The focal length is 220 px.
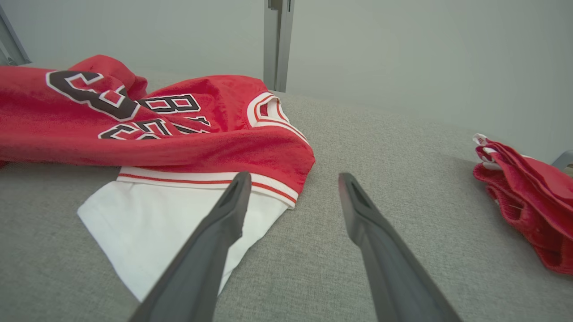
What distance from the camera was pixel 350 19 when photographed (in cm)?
56.5

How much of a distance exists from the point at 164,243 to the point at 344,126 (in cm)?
26.3

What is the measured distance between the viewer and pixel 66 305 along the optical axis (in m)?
0.136

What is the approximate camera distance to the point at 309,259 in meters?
0.169

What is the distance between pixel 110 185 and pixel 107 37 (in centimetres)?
81.6

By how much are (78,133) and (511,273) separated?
399 mm

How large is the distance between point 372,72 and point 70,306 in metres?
0.720

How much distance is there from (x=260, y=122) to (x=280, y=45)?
0.477 metres

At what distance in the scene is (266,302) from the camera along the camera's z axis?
0.146 m

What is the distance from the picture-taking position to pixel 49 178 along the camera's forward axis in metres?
0.203

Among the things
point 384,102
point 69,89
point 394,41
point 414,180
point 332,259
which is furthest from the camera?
point 384,102

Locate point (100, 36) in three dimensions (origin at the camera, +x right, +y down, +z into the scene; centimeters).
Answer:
(-63.3, -42.4, 72.3)

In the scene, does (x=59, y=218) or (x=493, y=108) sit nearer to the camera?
(x=59, y=218)

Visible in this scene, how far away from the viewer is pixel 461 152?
12.24 inches

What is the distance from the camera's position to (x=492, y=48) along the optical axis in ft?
1.769

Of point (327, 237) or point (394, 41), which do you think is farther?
point (394, 41)

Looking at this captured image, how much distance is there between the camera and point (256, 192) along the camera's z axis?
198 mm

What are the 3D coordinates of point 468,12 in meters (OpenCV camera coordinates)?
(0.439, -0.356, 0.508)

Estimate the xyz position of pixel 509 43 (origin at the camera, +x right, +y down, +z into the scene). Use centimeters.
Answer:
(56.1, -29.4, 52.5)

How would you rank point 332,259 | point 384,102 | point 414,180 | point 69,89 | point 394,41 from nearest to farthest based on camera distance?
point 332,259
point 69,89
point 414,180
point 394,41
point 384,102

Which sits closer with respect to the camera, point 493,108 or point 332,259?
point 332,259

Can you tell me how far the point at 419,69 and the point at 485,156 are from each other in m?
0.465

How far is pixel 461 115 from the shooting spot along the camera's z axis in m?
0.654
